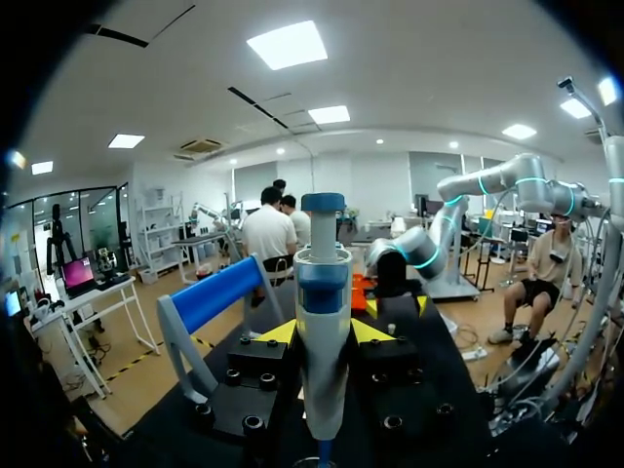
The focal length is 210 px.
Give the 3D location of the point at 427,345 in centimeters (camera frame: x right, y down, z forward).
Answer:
(29.4, 28.4, 47.5)

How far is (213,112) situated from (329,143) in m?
2.812

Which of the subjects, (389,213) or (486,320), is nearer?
(486,320)

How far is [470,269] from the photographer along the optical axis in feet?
9.590

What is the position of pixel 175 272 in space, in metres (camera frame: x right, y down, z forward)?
(-3.132, 0.604, 3.575)

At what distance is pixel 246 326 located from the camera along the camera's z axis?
561mm

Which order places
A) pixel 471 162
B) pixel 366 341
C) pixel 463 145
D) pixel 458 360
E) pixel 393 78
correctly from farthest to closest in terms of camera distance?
pixel 471 162
pixel 463 145
pixel 393 78
pixel 458 360
pixel 366 341

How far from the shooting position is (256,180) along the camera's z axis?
19.255ft

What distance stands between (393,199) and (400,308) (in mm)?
5011

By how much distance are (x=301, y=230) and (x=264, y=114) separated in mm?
1943

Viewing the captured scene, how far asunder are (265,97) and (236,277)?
267.6 centimetres

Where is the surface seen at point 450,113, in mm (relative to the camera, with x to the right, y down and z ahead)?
(2116, -2150, 2410)

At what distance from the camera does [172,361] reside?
0.266m

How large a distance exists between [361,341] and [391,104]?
3386 millimetres

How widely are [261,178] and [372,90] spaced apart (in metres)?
4.489

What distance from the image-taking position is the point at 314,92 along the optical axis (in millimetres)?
2146

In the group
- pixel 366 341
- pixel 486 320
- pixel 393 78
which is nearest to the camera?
pixel 366 341

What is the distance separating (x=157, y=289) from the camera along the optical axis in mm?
2672

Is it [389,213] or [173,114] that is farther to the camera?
[389,213]

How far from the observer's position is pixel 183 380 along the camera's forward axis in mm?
285

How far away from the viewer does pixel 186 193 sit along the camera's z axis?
14.427 ft

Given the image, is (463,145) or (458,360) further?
(463,145)

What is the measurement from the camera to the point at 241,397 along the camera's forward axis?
0.052 meters
